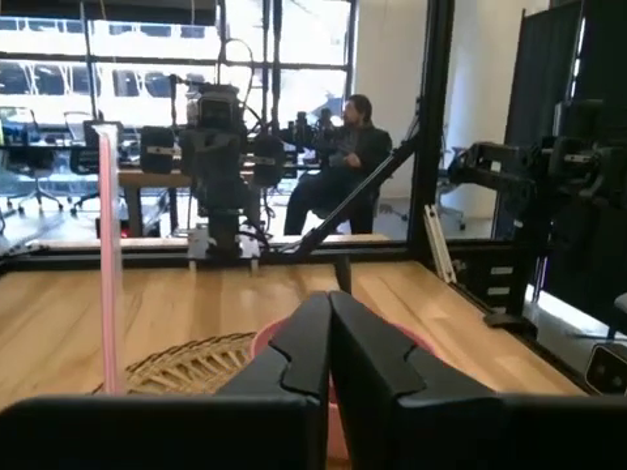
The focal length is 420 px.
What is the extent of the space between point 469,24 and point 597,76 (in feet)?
5.928

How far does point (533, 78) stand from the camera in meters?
2.658

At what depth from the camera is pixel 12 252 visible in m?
0.703

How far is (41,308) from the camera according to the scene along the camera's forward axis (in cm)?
55.7

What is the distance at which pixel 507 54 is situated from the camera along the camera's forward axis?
351.7cm

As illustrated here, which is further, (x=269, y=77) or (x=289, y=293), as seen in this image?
(x=269, y=77)

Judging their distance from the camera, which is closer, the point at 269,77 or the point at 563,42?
the point at 563,42

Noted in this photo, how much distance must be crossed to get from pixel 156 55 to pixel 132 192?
252.7cm

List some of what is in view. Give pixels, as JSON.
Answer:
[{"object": "person", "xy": [357, 137]}]

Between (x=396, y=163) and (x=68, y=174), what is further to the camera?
(x=68, y=174)

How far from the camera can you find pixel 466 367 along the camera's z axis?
18.46 inches

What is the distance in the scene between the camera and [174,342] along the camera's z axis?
0.490 metres

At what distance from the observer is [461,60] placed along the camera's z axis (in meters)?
3.907

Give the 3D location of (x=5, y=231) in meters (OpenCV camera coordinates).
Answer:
(-2.507, -0.027, 3.288)

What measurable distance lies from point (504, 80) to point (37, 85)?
4108 mm

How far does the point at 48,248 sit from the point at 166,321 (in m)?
0.361

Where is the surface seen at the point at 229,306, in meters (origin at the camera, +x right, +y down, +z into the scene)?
(-0.120, 0.101, 0.592)

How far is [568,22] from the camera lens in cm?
244.1
